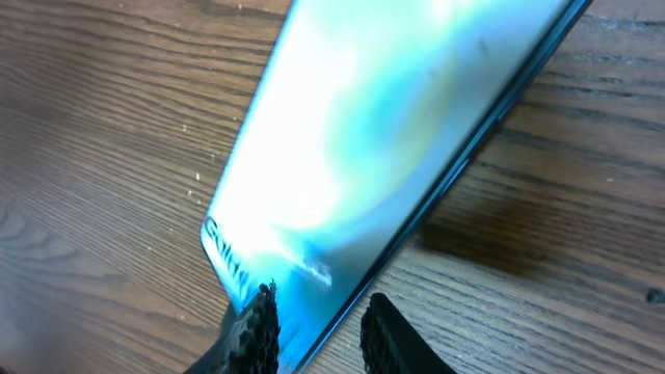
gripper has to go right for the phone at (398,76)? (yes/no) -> yes
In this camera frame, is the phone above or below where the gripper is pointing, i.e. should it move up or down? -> That's a move up.
